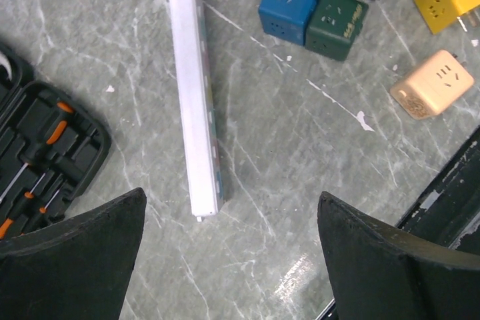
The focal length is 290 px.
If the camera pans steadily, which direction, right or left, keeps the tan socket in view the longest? right
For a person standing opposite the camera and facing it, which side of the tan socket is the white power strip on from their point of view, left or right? right
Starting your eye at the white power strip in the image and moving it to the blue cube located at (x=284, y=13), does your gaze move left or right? right
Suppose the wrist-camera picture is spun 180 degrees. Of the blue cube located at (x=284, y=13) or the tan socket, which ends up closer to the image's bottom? the blue cube
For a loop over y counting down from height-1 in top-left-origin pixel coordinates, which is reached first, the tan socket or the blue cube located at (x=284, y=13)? the tan socket
